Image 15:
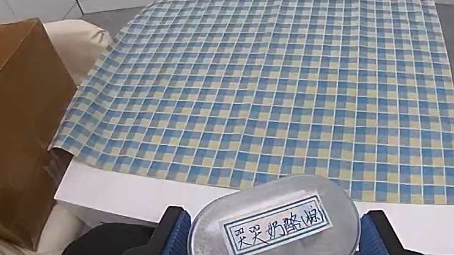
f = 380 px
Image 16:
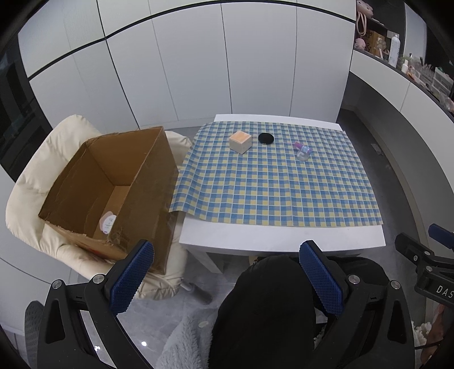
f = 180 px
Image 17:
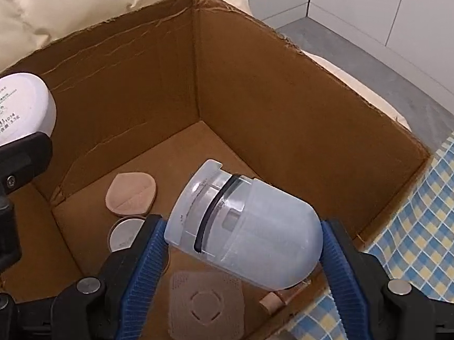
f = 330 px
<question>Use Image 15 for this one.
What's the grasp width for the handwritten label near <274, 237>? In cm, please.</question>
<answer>1.3 centimeters</answer>
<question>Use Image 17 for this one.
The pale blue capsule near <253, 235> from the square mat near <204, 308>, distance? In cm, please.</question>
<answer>27.0 centimeters</answer>
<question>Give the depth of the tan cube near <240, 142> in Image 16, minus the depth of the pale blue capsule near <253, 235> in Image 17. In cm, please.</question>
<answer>41.4 centimeters</answer>
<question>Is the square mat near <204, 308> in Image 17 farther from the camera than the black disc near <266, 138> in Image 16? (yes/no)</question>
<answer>No</answer>
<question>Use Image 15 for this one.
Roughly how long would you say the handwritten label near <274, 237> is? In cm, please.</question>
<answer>3.5 centimeters</answer>
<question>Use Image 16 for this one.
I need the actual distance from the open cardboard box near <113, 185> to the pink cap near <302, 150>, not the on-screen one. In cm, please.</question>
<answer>67.4 centimeters</answer>
